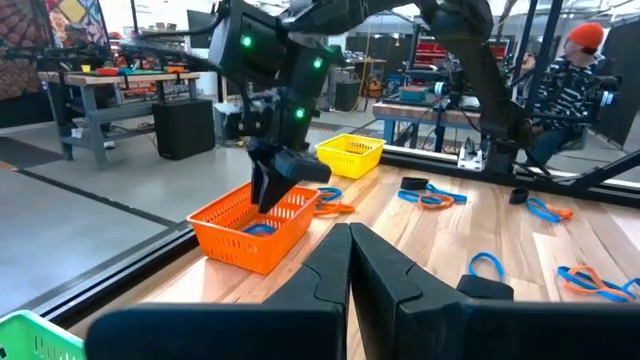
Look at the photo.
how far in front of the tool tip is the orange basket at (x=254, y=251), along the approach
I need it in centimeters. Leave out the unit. 20.9
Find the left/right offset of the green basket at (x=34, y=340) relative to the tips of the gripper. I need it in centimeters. left by 21.2
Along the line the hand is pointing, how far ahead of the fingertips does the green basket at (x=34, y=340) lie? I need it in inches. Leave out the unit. 3.0
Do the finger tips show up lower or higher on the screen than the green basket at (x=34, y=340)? higher
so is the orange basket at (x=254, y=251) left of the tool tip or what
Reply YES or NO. YES
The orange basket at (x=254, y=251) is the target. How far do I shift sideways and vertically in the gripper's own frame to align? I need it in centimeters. left by 8.4 / down by 13.5
